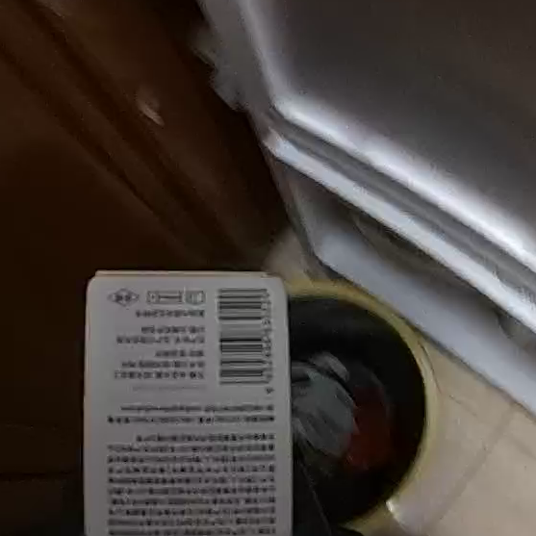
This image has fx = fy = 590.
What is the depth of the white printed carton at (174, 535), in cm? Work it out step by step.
Actual size ≈ 3.5 cm
Endpoints: (86, 535), (292, 535)
Size in pixels = 292 - 86 = 206 px
Depth = focal length · actual size / size in pixels = 590 · 3.5 / 206 = 10.0 cm
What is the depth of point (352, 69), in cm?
27.5
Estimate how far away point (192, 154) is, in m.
0.464
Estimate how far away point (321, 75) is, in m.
0.302
